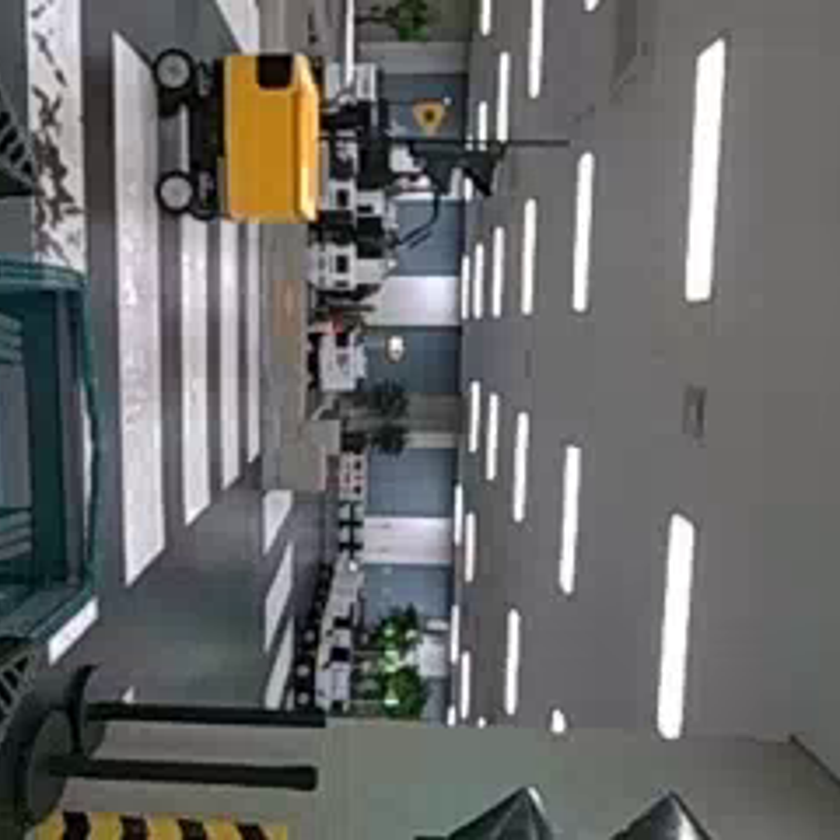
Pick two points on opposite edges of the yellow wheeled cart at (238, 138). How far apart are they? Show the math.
Real size ≈ 70.4 cm
Opposite edges: (238, 57), (238, 218)
Size in the image = 218 − 57 = 161 px
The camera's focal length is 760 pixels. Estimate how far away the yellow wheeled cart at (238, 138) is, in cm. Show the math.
Distance from the camera = focal length × real size / size in the image = 760 × 70.4 / 161 = 332.3 cm
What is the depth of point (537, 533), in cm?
758.7
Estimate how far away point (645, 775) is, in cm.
269.3
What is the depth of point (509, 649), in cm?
870.1
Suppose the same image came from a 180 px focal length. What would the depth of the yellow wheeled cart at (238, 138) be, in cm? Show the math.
Distance from the camera = focal length × real size / size in the image = 180 × 70.4 / 161 = 78.7 cm
